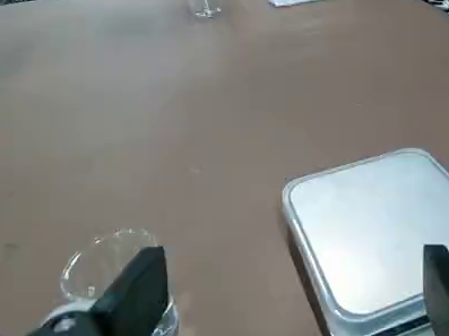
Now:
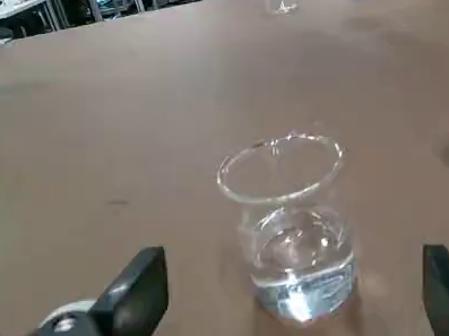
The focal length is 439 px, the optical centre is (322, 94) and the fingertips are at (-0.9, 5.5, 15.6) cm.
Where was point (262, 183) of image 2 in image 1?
[98, 277]
